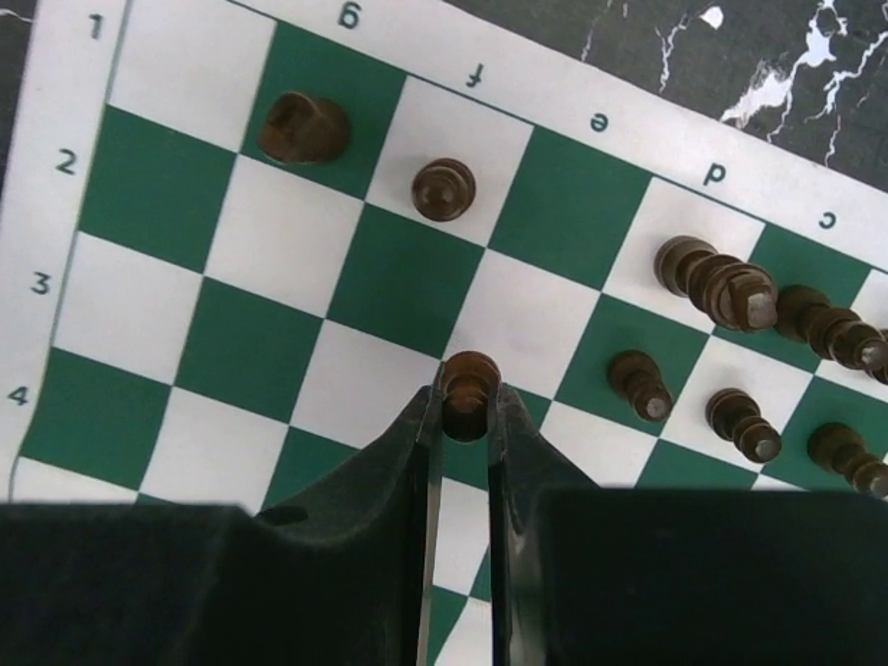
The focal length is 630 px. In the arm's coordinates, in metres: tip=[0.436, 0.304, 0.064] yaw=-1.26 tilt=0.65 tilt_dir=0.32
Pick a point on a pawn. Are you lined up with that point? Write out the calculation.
Pawn: at (838, 450)
Going straight down, the gripper lands at: (470, 354)
Offset right in the image: about 0.114 m
Offset up in the image: about -0.030 m
Image right, in the arm's axes = (cos(yaw), sin(yaw)) = (cos(-1.26), sin(-1.26)) = (0.306, -0.952)
Image up, in the arm's axes = (-sin(yaw), cos(yaw)) = (0.952, 0.306)
Move = offset right * image right + offset up * image up = 0.114 * (0.306, -0.952) + (-0.030) * (0.952, 0.306) = (0.006, -0.118) m
Goal = tip + move = (0.436, 0.304) + (0.006, -0.118) = (0.442, 0.186) m
Distance to move = sqrt(0.006^2 + (-0.118)^2) = 0.118 m
Lined up (within 0.02 m)? 0.118 >= 0.02, so no
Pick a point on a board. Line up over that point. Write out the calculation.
Board: at (230, 302)
Going straight down, the gripper lands at: (470, 354)
Offset right in the image: about -0.070 m
Offset up in the image: about 0.017 m
Image right, in the arm's axes = (cos(yaw), sin(yaw)) = (cos(-1.26), sin(-1.26)) = (0.306, -0.952)
Image up, in the arm's axes = (-sin(yaw), cos(yaw)) = (0.952, 0.306)
Move = offset right * image right + offset up * image up = -0.070 * (0.306, -0.952) + 0.017 * (0.952, 0.306) = (-0.005, 0.072) m
Goal = tip + move = (0.436, 0.304) + (-0.005, 0.072) = (0.431, 0.376) m
Distance to move = sqrt((-0.005)^2 + 0.072^2) = 0.072 m
Already lined up (within 0.02 m)? 0.072 >= 0.02, so no
